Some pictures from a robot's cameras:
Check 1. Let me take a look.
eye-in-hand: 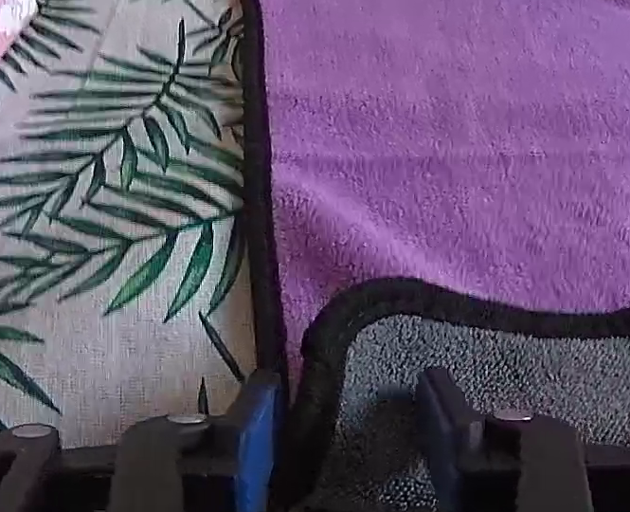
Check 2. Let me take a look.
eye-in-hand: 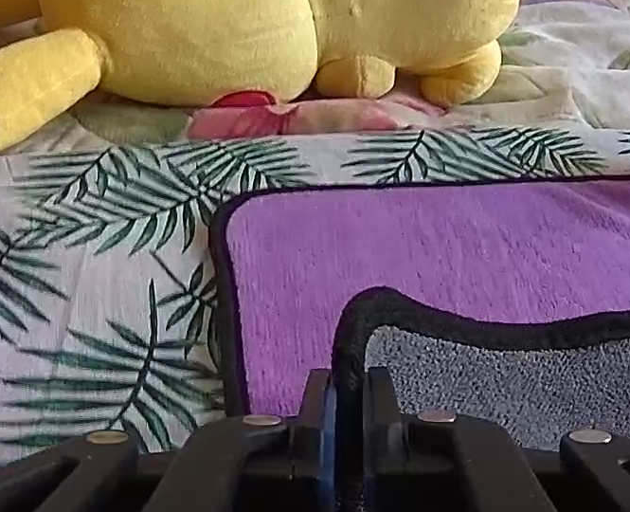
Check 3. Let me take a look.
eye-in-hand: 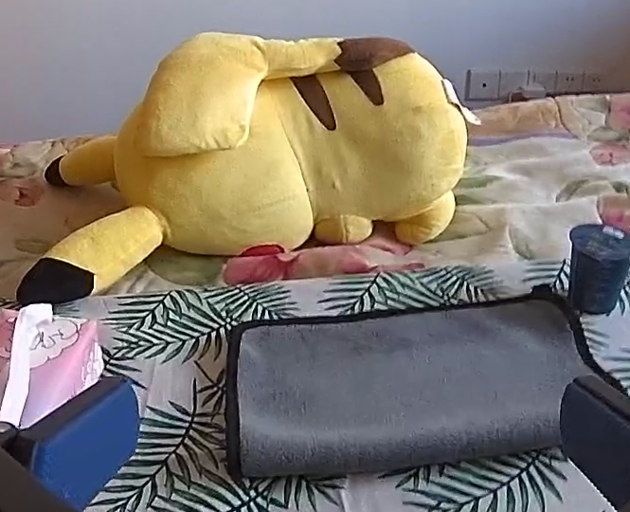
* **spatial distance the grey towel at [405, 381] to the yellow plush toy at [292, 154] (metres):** 0.285
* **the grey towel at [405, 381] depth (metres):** 0.509
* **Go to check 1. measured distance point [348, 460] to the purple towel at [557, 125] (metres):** 0.171
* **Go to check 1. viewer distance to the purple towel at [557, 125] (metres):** 0.254
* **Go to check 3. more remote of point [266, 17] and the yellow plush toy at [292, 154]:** point [266, 17]
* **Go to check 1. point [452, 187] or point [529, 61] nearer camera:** point [452, 187]
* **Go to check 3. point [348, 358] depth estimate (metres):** 0.537
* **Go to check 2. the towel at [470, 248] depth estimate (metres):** 0.333
